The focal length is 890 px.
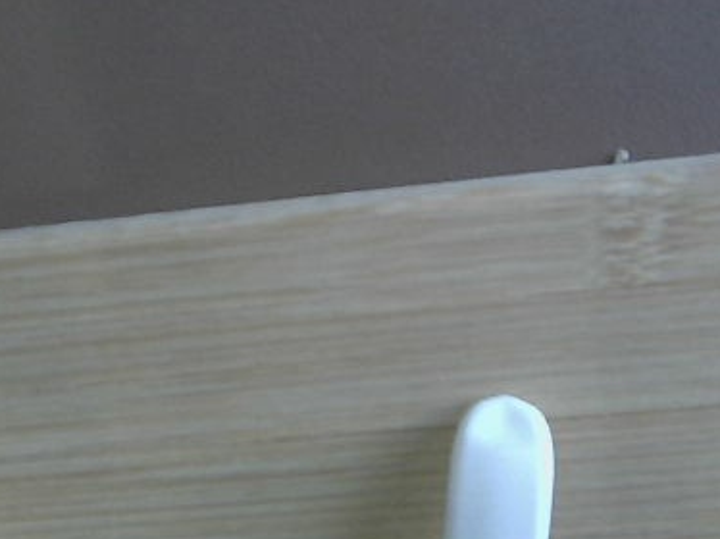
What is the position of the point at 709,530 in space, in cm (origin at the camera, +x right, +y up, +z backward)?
(6.2, -4.6, -15.6)

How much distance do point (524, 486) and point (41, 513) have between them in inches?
3.50

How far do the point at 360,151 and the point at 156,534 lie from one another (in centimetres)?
8.0

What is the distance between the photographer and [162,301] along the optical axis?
0.519ft

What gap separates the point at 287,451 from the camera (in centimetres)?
16.1

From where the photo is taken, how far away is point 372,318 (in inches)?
6.10

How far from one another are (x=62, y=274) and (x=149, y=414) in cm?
2.9

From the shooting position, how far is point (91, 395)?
0.533ft

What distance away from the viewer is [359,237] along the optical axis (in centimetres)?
15.3

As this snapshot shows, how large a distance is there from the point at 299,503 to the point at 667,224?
0.08 metres

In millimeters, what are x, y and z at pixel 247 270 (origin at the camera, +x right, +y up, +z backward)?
(-20, 0, -156)

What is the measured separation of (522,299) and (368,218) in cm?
3.0

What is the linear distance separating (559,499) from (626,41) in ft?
0.27

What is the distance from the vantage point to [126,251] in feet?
0.52

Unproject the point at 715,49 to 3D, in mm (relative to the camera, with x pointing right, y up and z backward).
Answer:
(64, 40, -157)

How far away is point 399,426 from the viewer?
0.16 meters

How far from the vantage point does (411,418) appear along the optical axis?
0.516 ft

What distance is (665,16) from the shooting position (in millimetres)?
157
